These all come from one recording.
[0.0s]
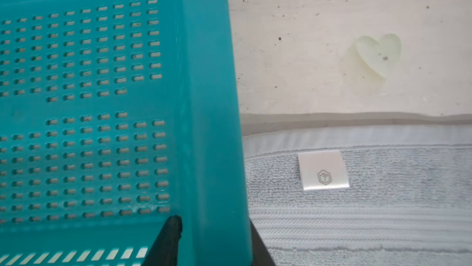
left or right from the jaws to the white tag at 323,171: right
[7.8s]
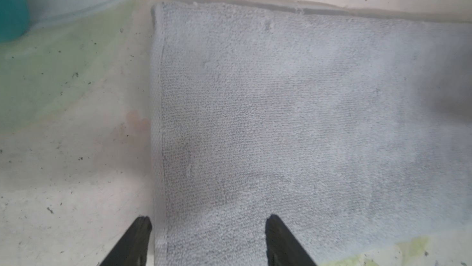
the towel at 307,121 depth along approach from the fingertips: 2.8 inches
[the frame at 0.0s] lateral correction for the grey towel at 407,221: right
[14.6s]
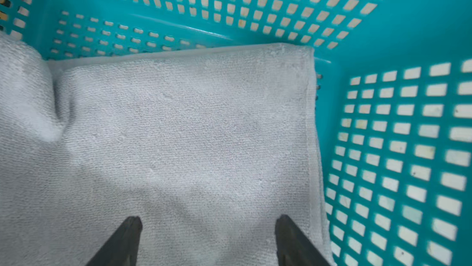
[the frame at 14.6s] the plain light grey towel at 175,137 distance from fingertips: 3.5 inches
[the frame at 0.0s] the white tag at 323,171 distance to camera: 6.4 inches
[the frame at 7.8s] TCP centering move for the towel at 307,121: right by 2.9 inches, then up by 0.4 inches
